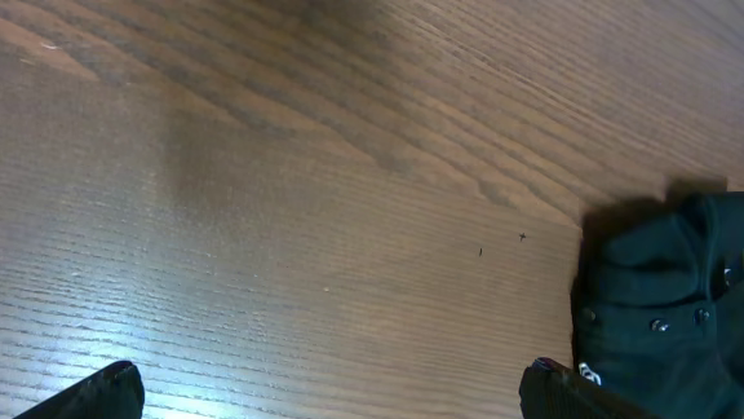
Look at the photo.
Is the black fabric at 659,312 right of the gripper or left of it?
Right.
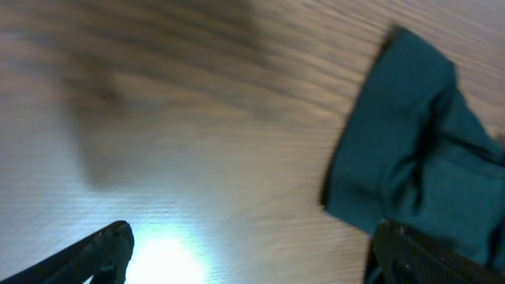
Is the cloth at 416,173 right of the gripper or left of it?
Right.
